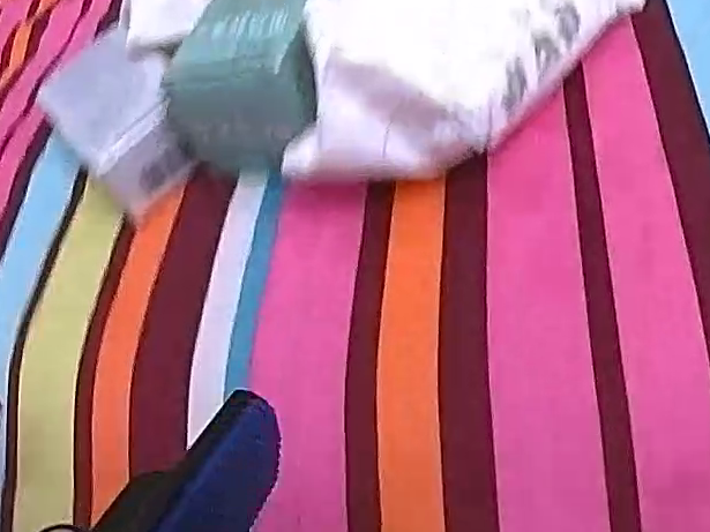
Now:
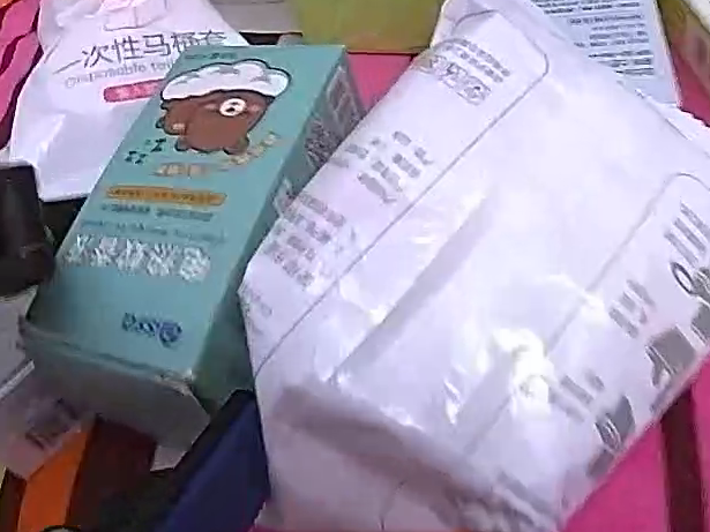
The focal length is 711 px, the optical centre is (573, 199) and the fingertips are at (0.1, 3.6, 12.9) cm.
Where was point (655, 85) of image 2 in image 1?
out of view
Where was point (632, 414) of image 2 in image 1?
[524, 67]
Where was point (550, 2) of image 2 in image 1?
out of view
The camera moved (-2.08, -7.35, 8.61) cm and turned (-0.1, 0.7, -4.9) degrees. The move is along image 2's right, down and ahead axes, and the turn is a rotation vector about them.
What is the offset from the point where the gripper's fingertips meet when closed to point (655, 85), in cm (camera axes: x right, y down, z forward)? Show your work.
Match in image 1: out of view, so can't triangulate
Depth ≈ 15.8 cm
Right of the camera = (x − centre x) × depth ÷ focal length = (655 − 573) × 15.8 ÷ 711 = 1.8 cm
Down from the camera = (y − centre y) × depth ÷ focal length = (85 − 199) × 15.8 ÷ 711 = -2.5 cm
Offset = (right, down, depth) − fingertips = (1.8, -2.5, 15.8) − (0.1, 3.6, 12.9) = (1.7, -6.1, 2.9) cm
Between the fingers? no
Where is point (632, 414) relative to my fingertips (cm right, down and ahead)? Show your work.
Match in image 1: (524, 67)
Lens distortion: small
Without the rotation = (524, 67) rotated by (0.1, -0.7, 4.9) degrees = (527, 62)
Shift in y = 62 − 414 = -352 px
Pixels from centre = 62 − 199 = -137 px
Depth = (focal length × move down − pixels from centre × move ahead) ÷ shift = (711 × (-7.35) − (-137) × 8.61) ÷ (-352) = (-5225.85 − (-1179.57)) ÷ (-352) = -4046.28 ÷ (-352) = 11.5 cm
Right of the camera = (x − centre x) × depth ÷ focal length = (632 − 573) × 11.5 ÷ 711 = 1.0 cm
Down from the camera = (y − centre y) × depth ÷ focal length = (414 − 199) × 11.5 ÷ 711 = 3.5 cm
Offset = (right, down, depth) − fingertips = (1.0, 3.5, 11.5) − (0.1, 3.6, 12.9) = (0.9, -0.1, -1.4) cm
Between the fingers? yes
